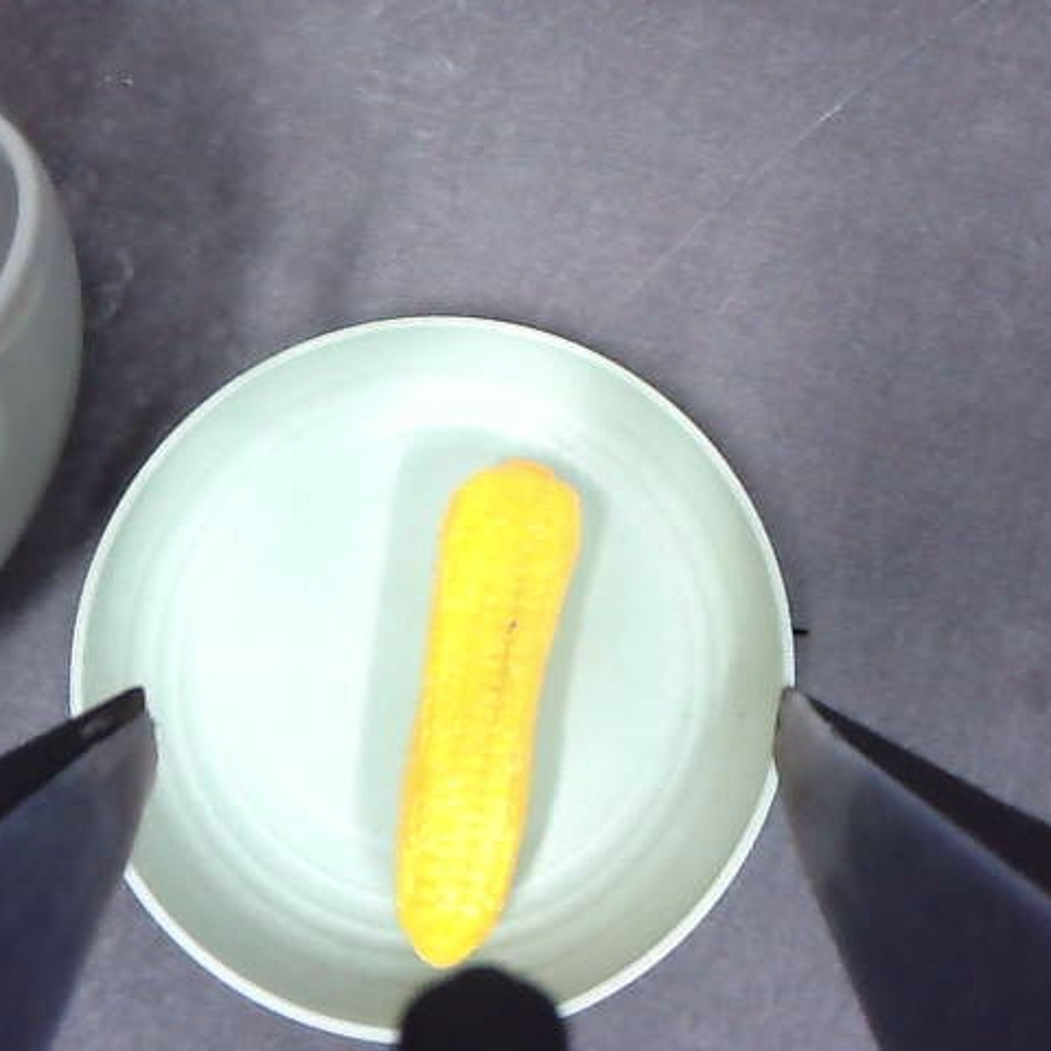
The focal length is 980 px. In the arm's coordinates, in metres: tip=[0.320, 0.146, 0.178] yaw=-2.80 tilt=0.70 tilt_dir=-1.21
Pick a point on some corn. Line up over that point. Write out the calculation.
Corn: at (491, 701)
Where the gripper would land: (466, 781)
Offset right in the picture ≈ 0.006 m
Offset up in the picture ≈ 0.020 m
Picture right, in the arm's axes = (cos(yaw), sin(yaw)) = (cos(-2.80), sin(-2.80)) = (-0.942, -0.335)
Picture up, in the arm's axes = (-sin(yaw), cos(yaw)) = (0.335, -0.942)
Move = offset right × picture right + offset up × picture up = 0.006 × (-0.942, -0.335) + 0.020 × (0.335, -0.942) = (0.001, -0.021) m
New position = tip + move = (0.320, 0.146) + (0.001, -0.021) = (0.321, 0.125) m
Length of the move = √(0.001² + (-0.021)²) = 0.021 m
Lined up before the move (within 0.02 m)? 0.021 ≥ 0.02, so no
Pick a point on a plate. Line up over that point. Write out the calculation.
Plate: at (255, 550)
Where the gripper would land: (466, 781)
Offset right in the picture ≈ -0.066 m
Offset up in the picture ≈ 0.070 m
Picture right, in the arm's axes = (cos(yaw), sin(yaw)) = (cos(-2.80), sin(-2.80)) = (-0.942, -0.335)
Picture up, in the arm's axes = (-sin(yaw), cos(yaw)) = (0.335, -0.942)
Move = offset right × picture right + offset up × picture up = -0.066 × (-0.942, -0.335) + 0.070 × (0.335, -0.942) = (0.086, -0.044) m
New position = tip + move = (0.320, 0.146) + (0.086, -0.044) = (0.406, 0.102) m
Length of the move = √(0.086² + (-0.044)²) = 0.097 m
Lined up before the move (within 0.02 m)? 0.097 ≥ 0.02, so no
